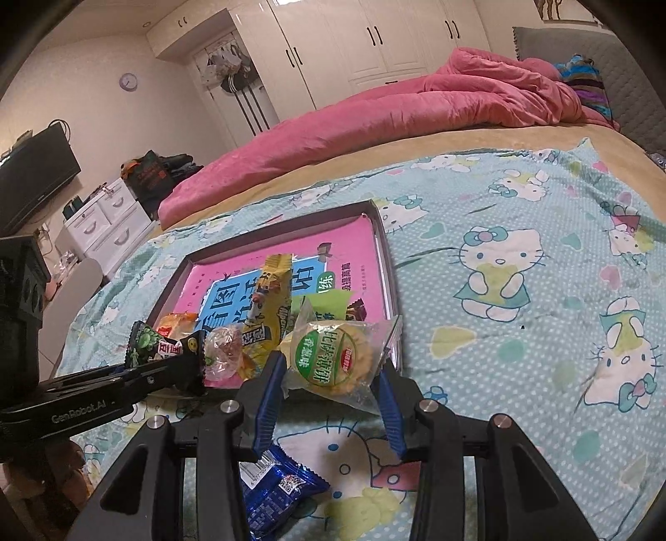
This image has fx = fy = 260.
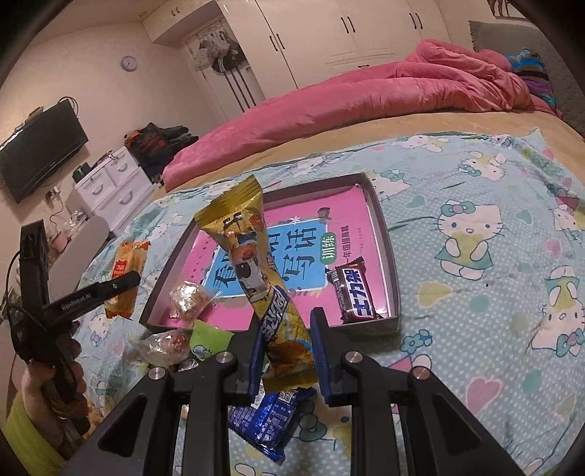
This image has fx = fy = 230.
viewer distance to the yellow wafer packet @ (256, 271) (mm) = 99
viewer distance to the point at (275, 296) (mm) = 103
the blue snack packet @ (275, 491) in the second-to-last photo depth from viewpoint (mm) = 119
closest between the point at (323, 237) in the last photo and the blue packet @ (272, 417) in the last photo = blue packet @ (272, 417) in the last photo
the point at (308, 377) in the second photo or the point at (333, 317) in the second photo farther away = point at (333, 317) in the second photo
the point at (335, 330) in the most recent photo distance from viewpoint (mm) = 167
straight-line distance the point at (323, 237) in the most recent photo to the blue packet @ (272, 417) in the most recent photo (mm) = 207
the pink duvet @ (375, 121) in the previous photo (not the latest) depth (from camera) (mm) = 533
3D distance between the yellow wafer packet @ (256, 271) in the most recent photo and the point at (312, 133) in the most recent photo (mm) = 589
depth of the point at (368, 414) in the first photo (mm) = 161
